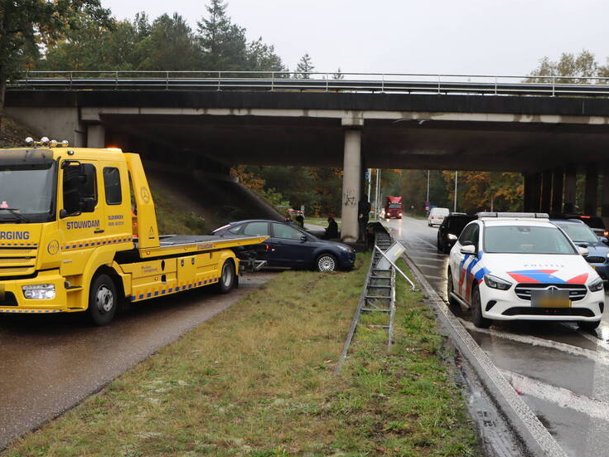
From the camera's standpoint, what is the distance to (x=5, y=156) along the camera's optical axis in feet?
28.2

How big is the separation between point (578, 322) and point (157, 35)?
204 ft

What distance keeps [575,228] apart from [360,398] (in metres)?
12.1

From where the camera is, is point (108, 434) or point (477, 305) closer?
point (108, 434)

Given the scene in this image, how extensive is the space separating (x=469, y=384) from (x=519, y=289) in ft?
9.81

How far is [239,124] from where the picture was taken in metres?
26.6

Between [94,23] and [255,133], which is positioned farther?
[255,133]

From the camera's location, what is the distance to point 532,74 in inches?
2495

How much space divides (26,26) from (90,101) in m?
6.89

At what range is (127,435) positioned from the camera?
4645mm

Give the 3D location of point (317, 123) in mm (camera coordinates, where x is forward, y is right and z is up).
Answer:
(25759, 536, 4329)

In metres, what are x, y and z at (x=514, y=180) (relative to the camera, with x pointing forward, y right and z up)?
(63.39, 21.06, 4.81)

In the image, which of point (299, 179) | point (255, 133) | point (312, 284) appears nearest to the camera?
point (312, 284)

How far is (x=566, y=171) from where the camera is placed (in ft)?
133

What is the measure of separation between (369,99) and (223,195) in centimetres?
1372

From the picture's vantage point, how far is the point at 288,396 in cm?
567

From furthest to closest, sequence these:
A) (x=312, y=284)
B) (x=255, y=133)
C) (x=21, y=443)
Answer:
(x=255, y=133)
(x=312, y=284)
(x=21, y=443)

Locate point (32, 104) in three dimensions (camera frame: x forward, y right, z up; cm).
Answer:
(2551, -1124, 514)

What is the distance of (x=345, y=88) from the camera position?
25915 millimetres

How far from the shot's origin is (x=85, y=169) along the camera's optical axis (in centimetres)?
873

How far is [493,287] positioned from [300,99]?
16.5m

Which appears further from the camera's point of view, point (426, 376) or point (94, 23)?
point (94, 23)

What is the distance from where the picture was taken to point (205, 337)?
835cm
